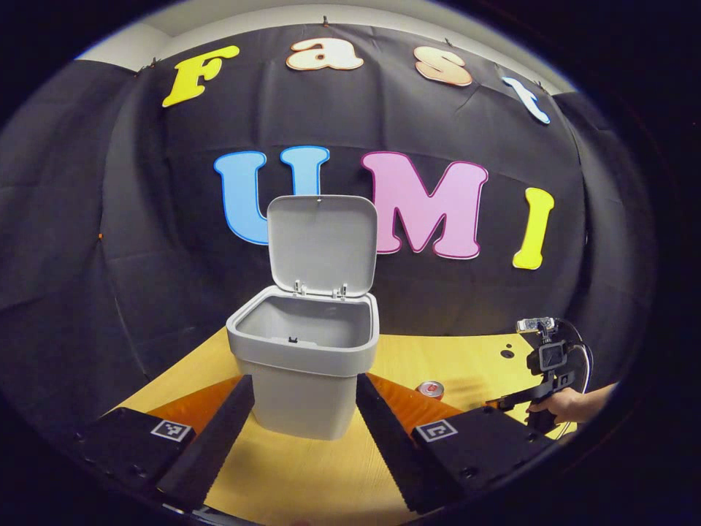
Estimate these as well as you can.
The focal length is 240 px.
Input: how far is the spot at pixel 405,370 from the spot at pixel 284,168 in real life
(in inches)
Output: ~28.1 inches
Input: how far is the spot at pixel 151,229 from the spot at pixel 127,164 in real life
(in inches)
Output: ~11.4 inches
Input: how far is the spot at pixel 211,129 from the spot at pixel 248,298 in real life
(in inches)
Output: ~25.0 inches
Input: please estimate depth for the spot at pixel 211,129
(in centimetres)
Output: ~48.2 centimetres
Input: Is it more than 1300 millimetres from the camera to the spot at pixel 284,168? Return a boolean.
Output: False
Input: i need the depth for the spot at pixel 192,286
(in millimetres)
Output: ~695 millimetres
